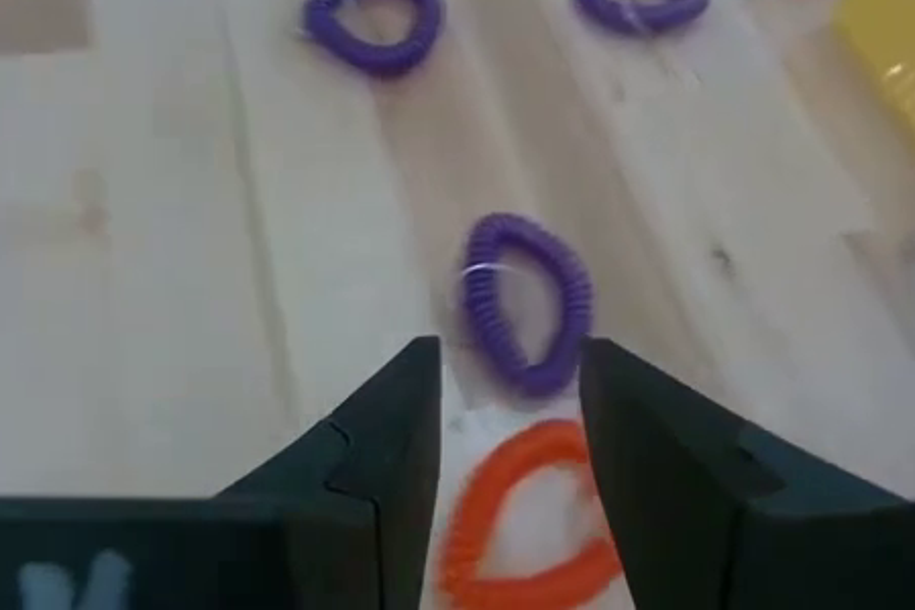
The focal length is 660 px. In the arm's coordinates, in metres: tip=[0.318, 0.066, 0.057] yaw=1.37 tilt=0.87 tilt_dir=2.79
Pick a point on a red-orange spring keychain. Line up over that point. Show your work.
Red-orange spring keychain: pixel (549, 445)
Where the gripper would land: (440, 449)
Error right in the image ≈ 0.028 m
Error up in the image ≈ 0.002 m
Image right, in the arm's axes = (cos(yaw), sin(yaw)) = (cos(1.37), sin(1.37)) = (0.199, 0.980)
Image up, in the arm's axes = (-sin(yaw), cos(yaw)) = (-0.980, 0.199)
Move = error right × image right + error up × image up = 0.028 × (0.199, 0.980) + 0.002 × (-0.980, 0.199) = (0.004, 0.028) m
New position = tip + move = (0.318, 0.066) + (0.004, 0.028) = (0.322, 0.094) m
Distance to move = √(0.004² + 0.028²) = 0.028 m
Lined up before moving (within 0.02 m)? 0.028 ≥ 0.02, so no
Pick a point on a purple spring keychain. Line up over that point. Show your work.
Purple spring keychain: pixel (502, 231)
Where the gripper would land: (440, 449)
Error right in the image ≈ 0.016 m
Error up in the image ≈ 0.065 m
Image right, in the arm's axes = (cos(yaw), sin(yaw)) = (cos(1.37), sin(1.37)) = (0.199, 0.980)
Image up, in the arm's axes = (-sin(yaw), cos(yaw)) = (-0.980, 0.199)
Move = error right × image right + error up × image up = 0.016 × (0.199, 0.980) + 0.065 × (-0.980, 0.199) = (-0.061, 0.029) m
New position = tip + move = (0.318, 0.066) + (-0.061, 0.029) = (0.257, 0.095) m
Distance to move = √((-0.061)² + 0.029²) = 0.068 m
Lined up before moving (within 0.02 m)? 0.068 ≥ 0.02, so no
